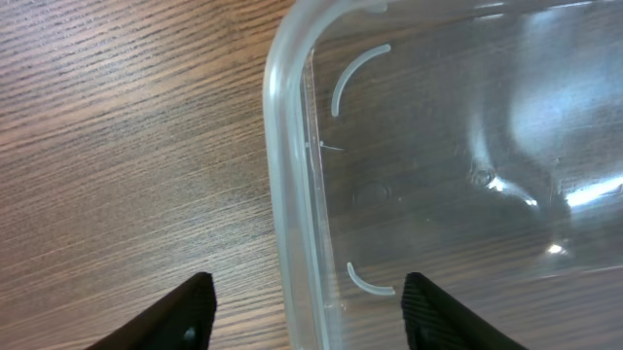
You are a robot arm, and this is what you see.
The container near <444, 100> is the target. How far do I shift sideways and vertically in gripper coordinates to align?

6.4cm right, 3.9cm up.

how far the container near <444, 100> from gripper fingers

Roughly 11.0cm.

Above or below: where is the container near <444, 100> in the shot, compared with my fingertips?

Above.

